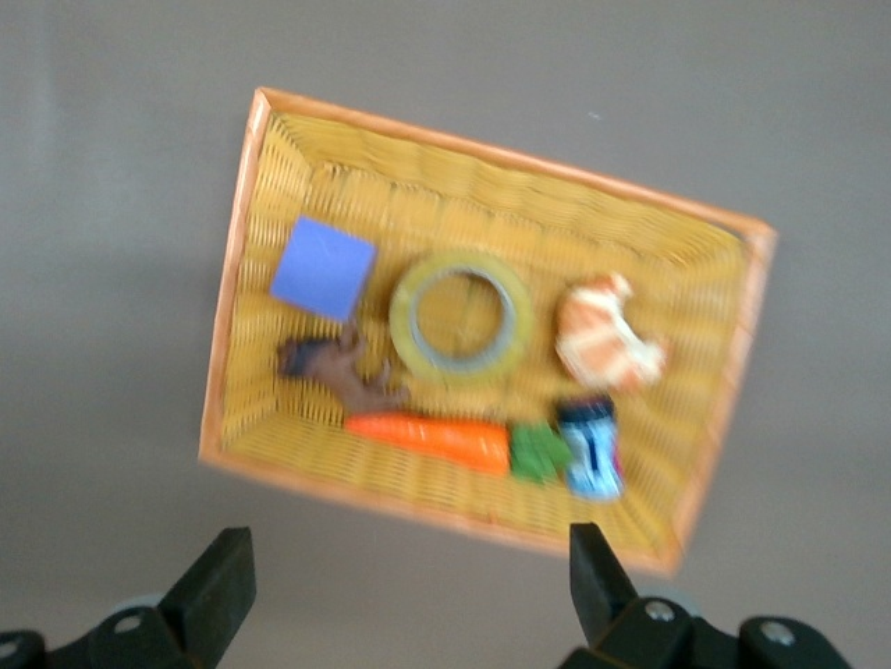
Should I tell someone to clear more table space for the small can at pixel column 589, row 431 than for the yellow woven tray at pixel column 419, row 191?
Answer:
no
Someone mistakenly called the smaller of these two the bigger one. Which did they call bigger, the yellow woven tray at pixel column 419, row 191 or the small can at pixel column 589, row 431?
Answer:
the small can
